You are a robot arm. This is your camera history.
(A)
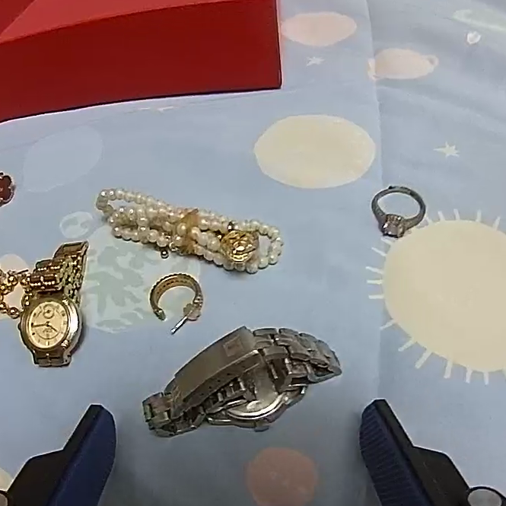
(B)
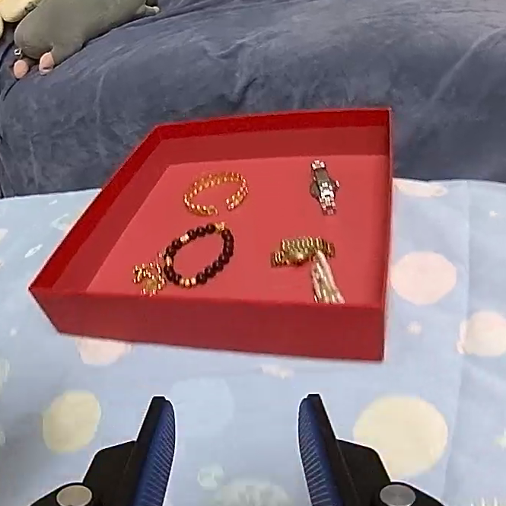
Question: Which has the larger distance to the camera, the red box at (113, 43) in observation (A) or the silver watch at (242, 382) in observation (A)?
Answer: I'd go with the red box.

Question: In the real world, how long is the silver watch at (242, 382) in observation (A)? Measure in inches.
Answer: Approximately 1.9 inches.

